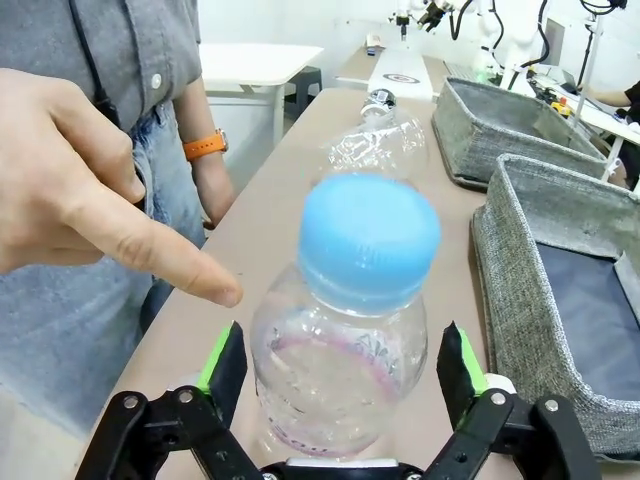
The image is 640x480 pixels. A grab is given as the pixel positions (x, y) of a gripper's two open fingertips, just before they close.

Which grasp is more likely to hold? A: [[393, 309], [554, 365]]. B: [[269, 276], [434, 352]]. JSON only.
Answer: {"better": "B", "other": "finger_hits_object"}

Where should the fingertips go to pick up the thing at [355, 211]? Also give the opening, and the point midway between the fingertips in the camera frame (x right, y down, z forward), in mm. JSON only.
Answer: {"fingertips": [[272, 276], [439, 339]], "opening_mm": 48, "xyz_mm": [7, 16, 95]}

